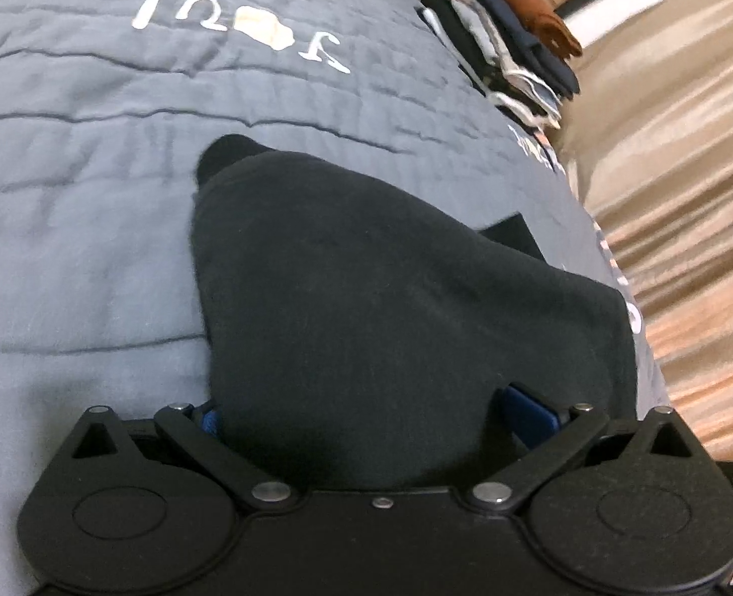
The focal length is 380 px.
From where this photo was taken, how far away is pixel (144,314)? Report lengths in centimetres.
11.7
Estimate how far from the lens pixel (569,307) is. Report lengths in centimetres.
17.1
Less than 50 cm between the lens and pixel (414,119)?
yes
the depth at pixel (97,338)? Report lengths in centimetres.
10.2
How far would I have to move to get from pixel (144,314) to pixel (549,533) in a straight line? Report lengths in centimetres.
13.3
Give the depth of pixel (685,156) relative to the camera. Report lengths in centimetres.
97.5
